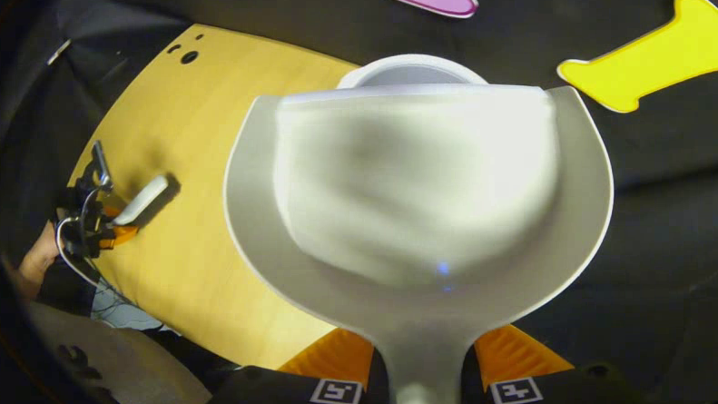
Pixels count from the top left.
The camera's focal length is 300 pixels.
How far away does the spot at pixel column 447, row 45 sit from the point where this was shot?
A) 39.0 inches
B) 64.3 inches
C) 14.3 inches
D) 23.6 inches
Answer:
C
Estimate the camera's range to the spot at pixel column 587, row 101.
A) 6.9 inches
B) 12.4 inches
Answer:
B
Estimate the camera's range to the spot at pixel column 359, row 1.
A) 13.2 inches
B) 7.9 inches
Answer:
A
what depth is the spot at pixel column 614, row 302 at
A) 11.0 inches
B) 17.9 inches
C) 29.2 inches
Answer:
B
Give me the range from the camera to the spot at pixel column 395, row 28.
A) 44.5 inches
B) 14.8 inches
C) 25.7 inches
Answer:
B
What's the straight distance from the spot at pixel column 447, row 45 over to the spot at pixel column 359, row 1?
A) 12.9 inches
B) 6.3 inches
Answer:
B
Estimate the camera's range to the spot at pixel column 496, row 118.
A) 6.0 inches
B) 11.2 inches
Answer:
A
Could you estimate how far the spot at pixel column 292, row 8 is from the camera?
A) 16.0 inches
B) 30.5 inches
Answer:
A
